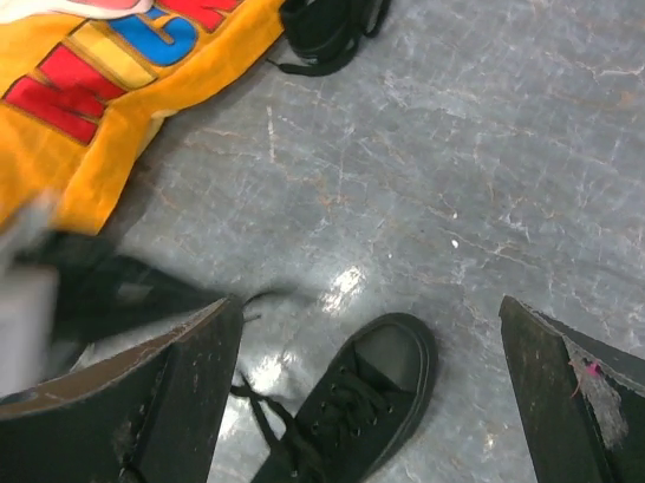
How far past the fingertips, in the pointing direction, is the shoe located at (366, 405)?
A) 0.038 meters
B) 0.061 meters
B
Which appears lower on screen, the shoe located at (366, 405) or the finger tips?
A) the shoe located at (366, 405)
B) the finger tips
A
